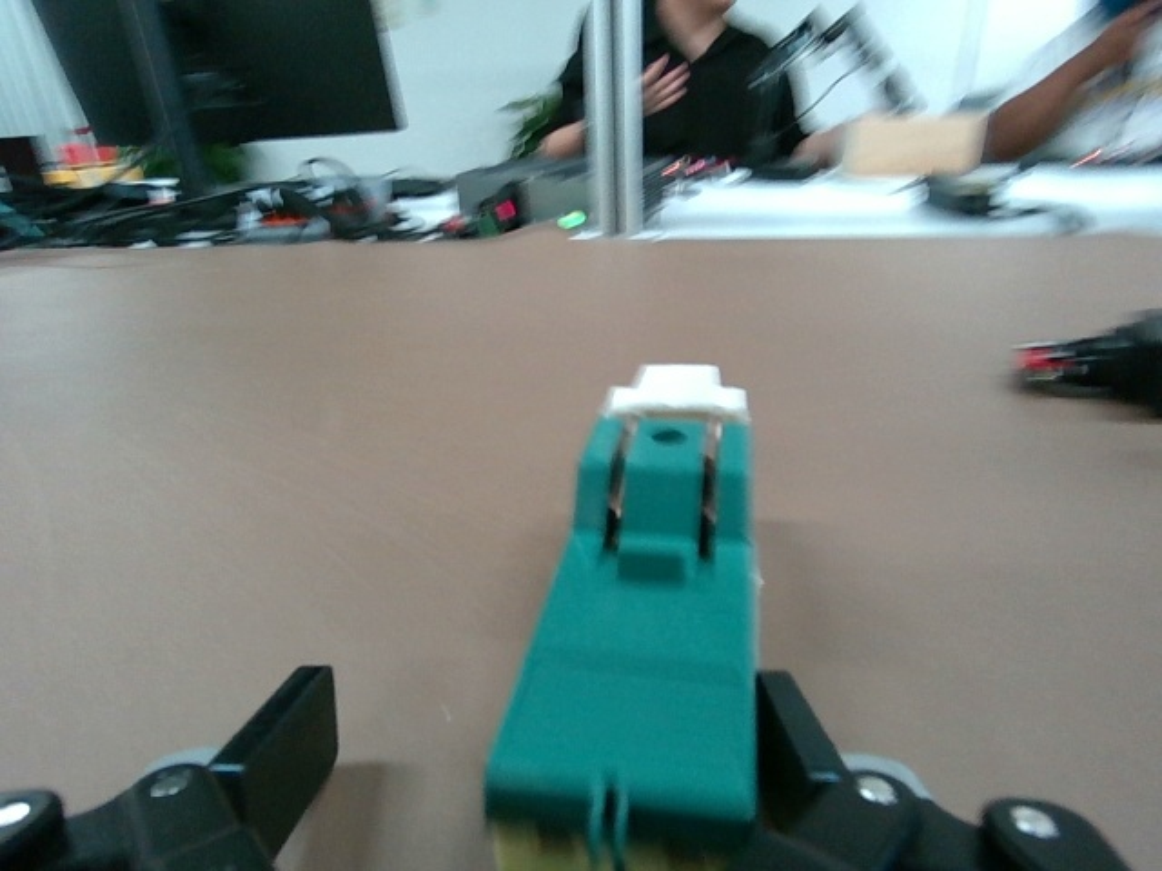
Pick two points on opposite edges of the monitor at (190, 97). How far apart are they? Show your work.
Real size ≈ 39.4 cm
Opposite edges: (78, 97), (393, 97)
Size in the image = 393 − 78 = 315 px
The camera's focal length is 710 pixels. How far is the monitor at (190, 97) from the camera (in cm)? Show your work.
Distance = focal length × real size ÷ size in the image = 710 × 39.4 ÷ 315 = 88.8 cm
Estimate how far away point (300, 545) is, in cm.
22.7
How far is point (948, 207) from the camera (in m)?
0.797
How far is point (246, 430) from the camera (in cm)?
31.0
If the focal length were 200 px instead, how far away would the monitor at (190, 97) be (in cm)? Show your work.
Distance = focal length × real size ÷ size in the image = 200 × 39.4 ÷ 315 = 25.0 cm
